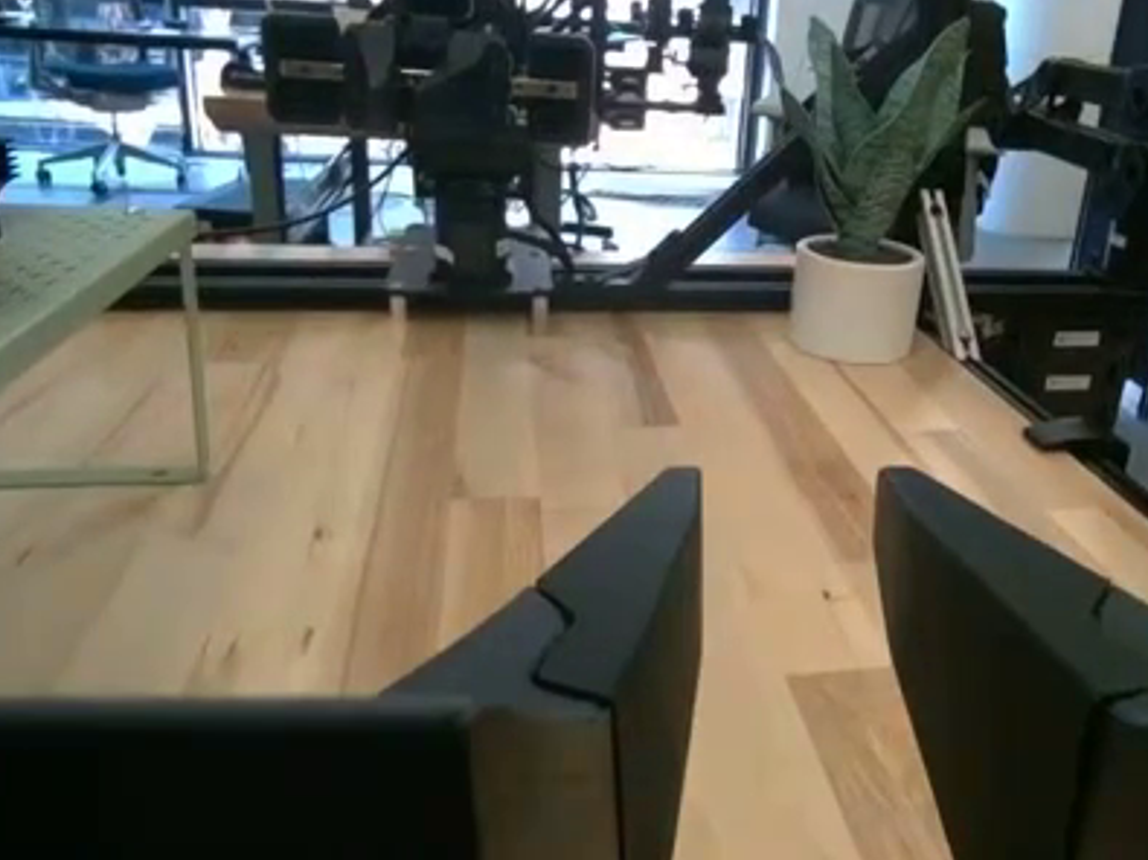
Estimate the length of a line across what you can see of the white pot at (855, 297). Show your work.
Physical size ≈ 8.9 cm
Opposite edges: (795, 295), (916, 306)
Apparent size = √((916 - 795)² + (306 - 295)²) = 121 px
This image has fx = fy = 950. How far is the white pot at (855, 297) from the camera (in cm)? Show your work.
Distance from the camera = focal length × physical size / apparent size = 950 × 8.9 / 121 = 69.9 cm
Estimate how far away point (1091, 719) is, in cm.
5.9
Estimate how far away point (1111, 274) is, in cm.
87.9
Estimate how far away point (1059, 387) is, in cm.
86.9
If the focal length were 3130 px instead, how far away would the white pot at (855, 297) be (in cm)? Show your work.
Distance from the camera = focal length × physical size / apparent size = 3130 × 8.9 / 121 = 230.2 cm
